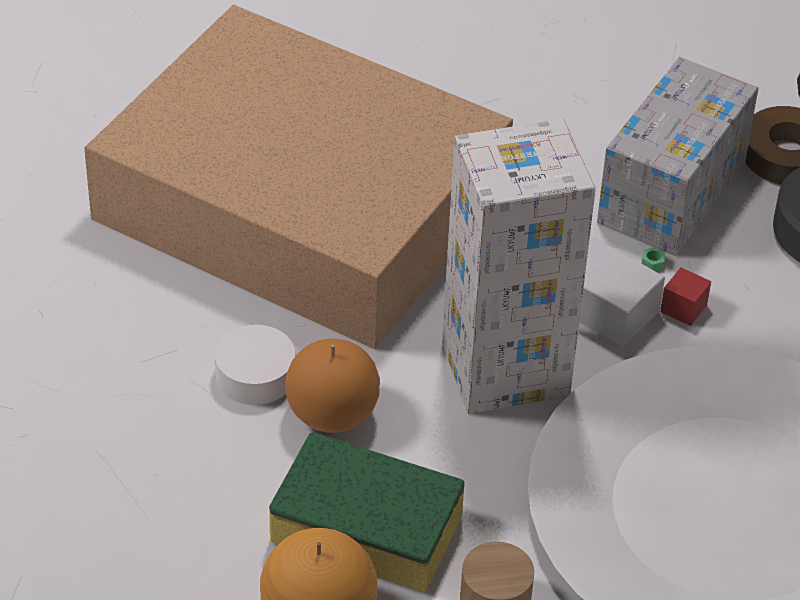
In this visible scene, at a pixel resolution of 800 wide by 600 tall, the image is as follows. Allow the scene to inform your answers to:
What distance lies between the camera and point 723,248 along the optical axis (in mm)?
1708

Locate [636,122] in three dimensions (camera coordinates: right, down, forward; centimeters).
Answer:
(17.2, -12.9, 168.6)

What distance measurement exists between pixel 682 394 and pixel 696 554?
134mm

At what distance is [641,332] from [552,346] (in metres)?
0.112

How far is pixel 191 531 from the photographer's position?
1511 millimetres

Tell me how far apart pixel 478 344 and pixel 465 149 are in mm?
139

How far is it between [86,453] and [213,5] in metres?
0.481

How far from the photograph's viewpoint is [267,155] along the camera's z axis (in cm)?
165.5

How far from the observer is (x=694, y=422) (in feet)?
5.195

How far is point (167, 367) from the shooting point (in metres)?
1.610

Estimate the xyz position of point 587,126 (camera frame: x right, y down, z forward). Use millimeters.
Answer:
(146, -135, 1797)

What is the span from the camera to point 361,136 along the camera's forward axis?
65.84 inches

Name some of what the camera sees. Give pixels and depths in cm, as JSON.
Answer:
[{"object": "cube", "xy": [685, 296], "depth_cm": 163.7}]

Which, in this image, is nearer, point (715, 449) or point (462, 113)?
point (715, 449)

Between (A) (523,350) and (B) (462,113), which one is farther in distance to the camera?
(B) (462,113)

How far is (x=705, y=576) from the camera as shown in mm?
1493

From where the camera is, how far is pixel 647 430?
1.576 metres

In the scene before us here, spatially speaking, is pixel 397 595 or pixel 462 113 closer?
pixel 397 595
